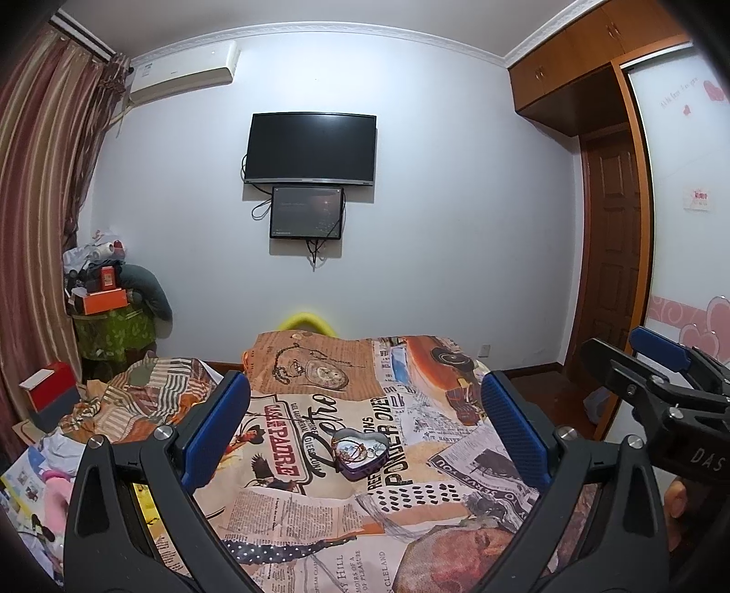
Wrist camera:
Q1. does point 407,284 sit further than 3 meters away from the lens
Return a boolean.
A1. False

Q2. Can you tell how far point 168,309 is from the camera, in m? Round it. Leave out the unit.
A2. 1.4

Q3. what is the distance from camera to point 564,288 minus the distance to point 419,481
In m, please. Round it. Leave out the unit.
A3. 1.5

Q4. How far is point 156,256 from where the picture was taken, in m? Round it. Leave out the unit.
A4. 1.4

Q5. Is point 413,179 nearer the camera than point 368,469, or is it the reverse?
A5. point 368,469

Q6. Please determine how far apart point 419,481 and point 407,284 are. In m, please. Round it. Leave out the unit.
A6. 1.4

